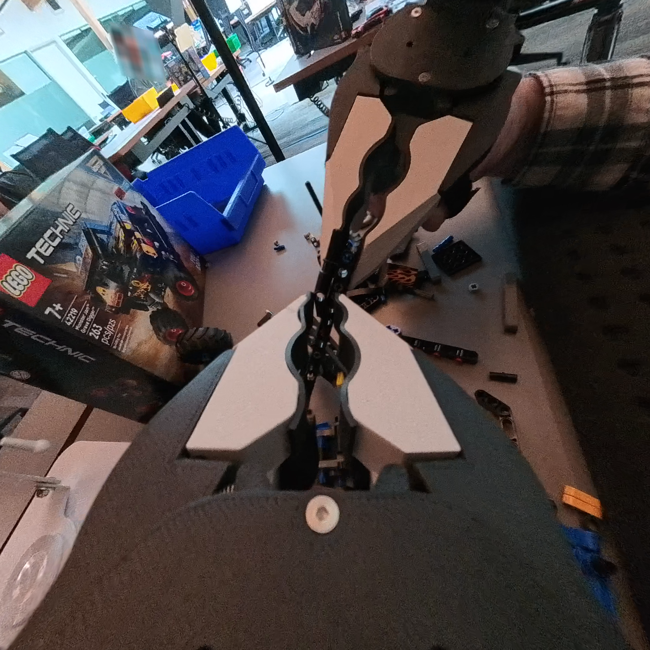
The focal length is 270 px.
What's the distance from my viewpoint to the surface at (307,216)? A rough figure will do. Answer: About 41 cm
Compare the depth of the surface at (210,27) and the surface at (65,152). Which is farther? Answer: The surface at (65,152)
Depth check: is the surface at (18,332) in front of the surface at (645,634) from the camera's point of view? Return a boolean. Answer: False
